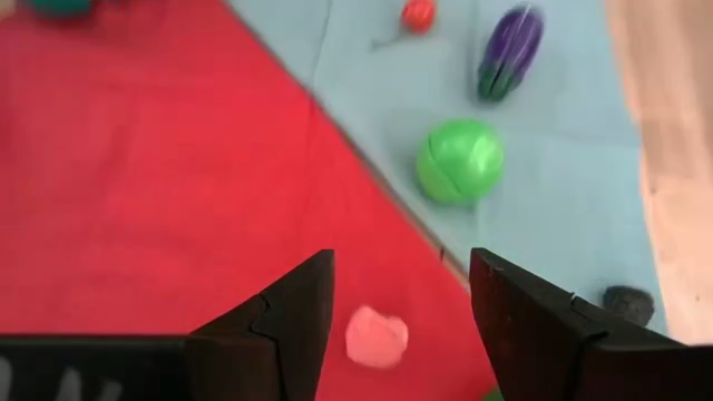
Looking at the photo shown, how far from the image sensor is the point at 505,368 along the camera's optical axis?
73mm

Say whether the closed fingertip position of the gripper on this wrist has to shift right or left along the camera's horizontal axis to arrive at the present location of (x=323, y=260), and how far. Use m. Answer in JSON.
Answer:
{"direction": "left", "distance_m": 0.020}

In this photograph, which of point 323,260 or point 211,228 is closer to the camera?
point 323,260

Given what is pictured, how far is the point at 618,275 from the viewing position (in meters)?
0.21

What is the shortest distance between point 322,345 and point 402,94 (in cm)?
19.9

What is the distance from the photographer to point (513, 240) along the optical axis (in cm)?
21.6

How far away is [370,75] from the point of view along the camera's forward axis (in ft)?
0.83

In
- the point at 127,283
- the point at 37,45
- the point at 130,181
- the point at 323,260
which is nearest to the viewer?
the point at 323,260

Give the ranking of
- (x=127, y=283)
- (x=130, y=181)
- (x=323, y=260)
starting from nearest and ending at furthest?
1. (x=323, y=260)
2. (x=127, y=283)
3. (x=130, y=181)

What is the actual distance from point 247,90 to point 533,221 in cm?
20.1

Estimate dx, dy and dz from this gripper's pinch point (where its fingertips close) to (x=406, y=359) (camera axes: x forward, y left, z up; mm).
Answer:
(72, -13, -59)

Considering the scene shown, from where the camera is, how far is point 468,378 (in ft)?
0.59

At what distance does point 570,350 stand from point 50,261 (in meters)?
0.23

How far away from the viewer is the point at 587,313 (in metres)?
0.07

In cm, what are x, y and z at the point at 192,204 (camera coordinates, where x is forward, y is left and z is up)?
(20.5, 9.6, 0.0)

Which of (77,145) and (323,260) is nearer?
(323,260)

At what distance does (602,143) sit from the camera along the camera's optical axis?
0.25 m

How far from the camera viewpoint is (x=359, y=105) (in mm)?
240

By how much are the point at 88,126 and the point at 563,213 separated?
0.977 feet

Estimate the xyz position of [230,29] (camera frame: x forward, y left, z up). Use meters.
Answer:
(0.255, 0.093, 0.125)

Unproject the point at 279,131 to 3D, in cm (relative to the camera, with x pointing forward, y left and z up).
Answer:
(22.8, 5.1, 4.6)

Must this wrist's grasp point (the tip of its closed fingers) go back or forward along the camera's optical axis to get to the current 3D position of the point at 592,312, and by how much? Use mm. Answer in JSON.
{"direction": "back", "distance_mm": 43}

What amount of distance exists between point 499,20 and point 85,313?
31.0cm

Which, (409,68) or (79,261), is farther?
(409,68)

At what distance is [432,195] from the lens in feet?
0.69

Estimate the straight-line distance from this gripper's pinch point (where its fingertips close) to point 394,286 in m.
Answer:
0.09

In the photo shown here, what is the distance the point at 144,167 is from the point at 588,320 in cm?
22.7
